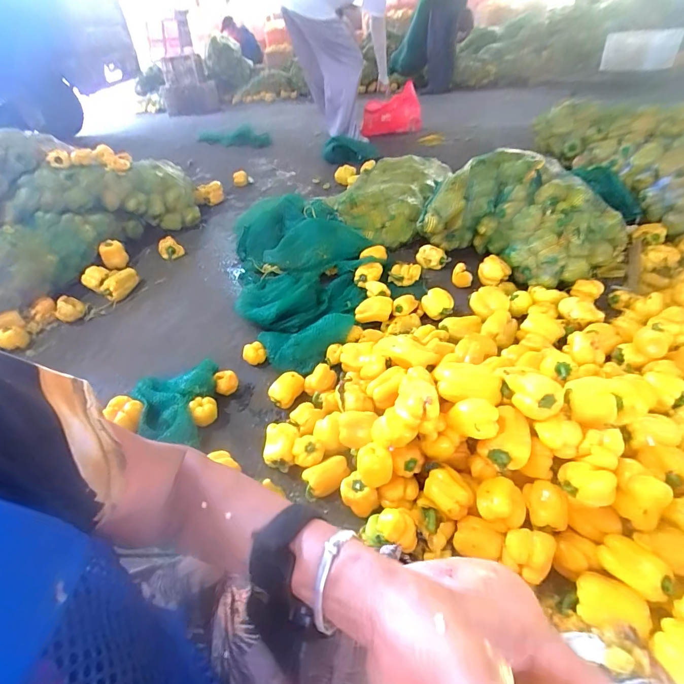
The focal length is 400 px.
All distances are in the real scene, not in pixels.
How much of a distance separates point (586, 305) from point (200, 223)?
1610mm

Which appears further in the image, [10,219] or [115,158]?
[115,158]

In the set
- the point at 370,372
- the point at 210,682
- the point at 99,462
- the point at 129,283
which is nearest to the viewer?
the point at 99,462

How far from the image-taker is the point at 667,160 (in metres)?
1.51

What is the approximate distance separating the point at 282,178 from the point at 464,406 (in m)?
2.01

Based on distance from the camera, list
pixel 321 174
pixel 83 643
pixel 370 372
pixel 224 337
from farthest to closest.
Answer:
pixel 321 174 → pixel 224 337 → pixel 370 372 → pixel 83 643

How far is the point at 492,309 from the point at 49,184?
1.73 metres

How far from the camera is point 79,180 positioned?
1.63 m

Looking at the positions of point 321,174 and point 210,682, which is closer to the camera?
point 210,682

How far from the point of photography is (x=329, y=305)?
130.8 centimetres

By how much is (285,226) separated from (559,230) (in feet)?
3.23

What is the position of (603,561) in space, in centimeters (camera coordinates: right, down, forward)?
(42.1, 35.3, 64.6)

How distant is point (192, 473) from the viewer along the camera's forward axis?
315mm

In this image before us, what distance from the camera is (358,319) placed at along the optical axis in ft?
4.07

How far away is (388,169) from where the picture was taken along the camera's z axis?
6.114ft

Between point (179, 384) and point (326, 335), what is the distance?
1.311 feet

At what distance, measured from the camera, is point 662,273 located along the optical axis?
1380mm

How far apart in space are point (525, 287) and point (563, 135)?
1331 mm

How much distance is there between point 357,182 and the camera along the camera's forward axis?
2.02 meters

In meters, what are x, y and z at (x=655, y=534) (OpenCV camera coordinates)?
(0.506, 0.311, 0.648)

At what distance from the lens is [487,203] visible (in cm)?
136.4

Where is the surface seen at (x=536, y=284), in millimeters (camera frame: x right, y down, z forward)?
(615, -181, 1272)

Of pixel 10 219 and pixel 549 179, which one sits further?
pixel 10 219
